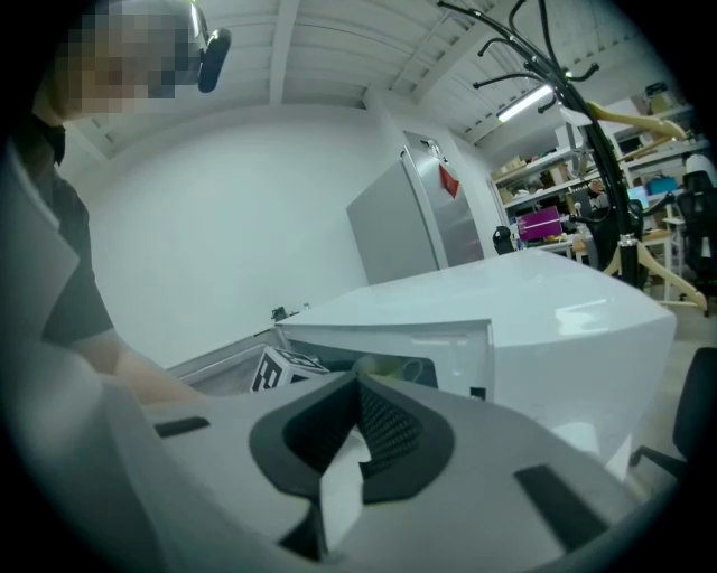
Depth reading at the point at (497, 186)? 205.1 cm
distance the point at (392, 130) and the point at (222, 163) 137.5 cm
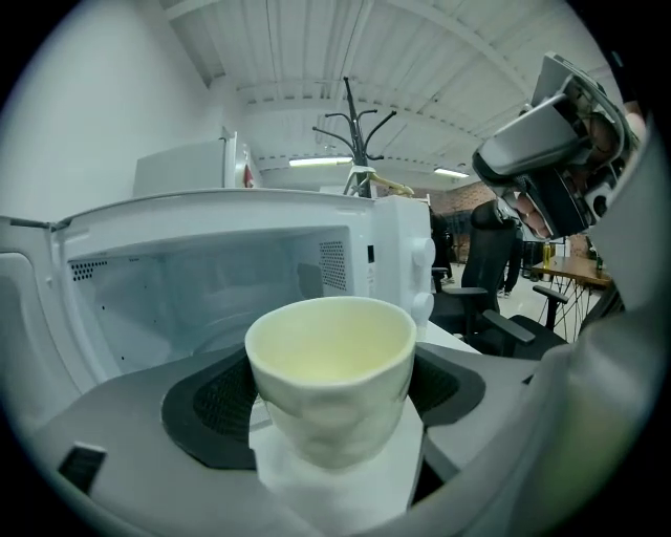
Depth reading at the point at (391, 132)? 232.3 cm
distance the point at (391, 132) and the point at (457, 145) 161.9 cm
